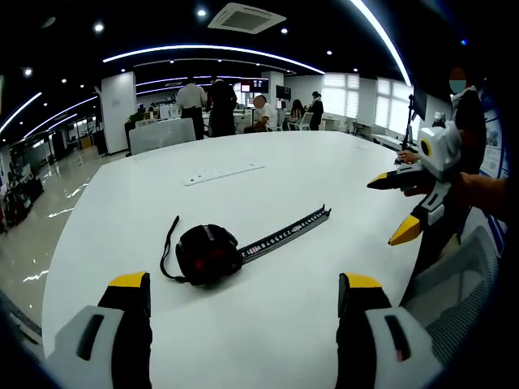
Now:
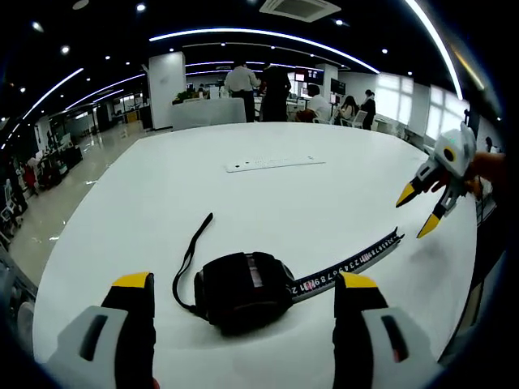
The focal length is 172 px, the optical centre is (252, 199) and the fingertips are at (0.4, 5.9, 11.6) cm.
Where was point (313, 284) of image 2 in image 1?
[256, 249]
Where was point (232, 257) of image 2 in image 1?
[198, 227]
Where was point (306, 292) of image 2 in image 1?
[252, 255]
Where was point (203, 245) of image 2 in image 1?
[176, 238]
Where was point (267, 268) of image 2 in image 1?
[218, 231]
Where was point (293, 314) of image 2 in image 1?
[246, 271]
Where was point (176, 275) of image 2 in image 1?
[161, 258]
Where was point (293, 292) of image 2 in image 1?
[243, 256]
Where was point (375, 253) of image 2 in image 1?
[304, 224]
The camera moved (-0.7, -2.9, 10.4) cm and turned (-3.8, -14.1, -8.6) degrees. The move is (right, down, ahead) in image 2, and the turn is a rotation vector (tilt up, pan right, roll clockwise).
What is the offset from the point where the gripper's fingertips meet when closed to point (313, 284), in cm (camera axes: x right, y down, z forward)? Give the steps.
Match in image 1: (256, 249)
Lens distortion: too large to triangulate
Estimated depth ≈ 17.6 cm
Right of the camera ≈ 7.2 cm
Down from the camera ≈ 10.1 cm
From the fingertips = (right, down, depth) − fingertips = (7.2, 10.1, 17.6) − (0.4, 5.9, 11.6) = (6.8, 4.2, 6.0) cm
Would the fingertips close on that exact spot? no
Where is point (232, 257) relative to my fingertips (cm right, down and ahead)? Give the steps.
Match in image 1: (198, 227)
Lens distortion: small
Without the rotation = (198, 227) rotated by (3.8, 14.1, 8.6) degrees = (240, 210)
Disparity in y = 210 − 257 = -47 px
Pixels from centre = 210 − 199 = 11 px
Depth = (focal length × move down − pixels from centre × move ahead) ÷ disparity = (172 × (-2.9) − 11 × 10.4) ÷ (-47) = (-498.8 − 114.4) ÷ (-47) = -613.2 ÷ (-47) = 13.0 cm
Right of the camera ≈ -1.6 cm
Down from the camera ≈ 4.6 cm
From the fingertips = (right, down, depth) − fingertips = (-1.6, 4.6, 13.0) − (0.4, 5.9, 11.6) = (-2.0, -1.3, 1.4) cm
Would the fingertips close on that exact spot? maybe
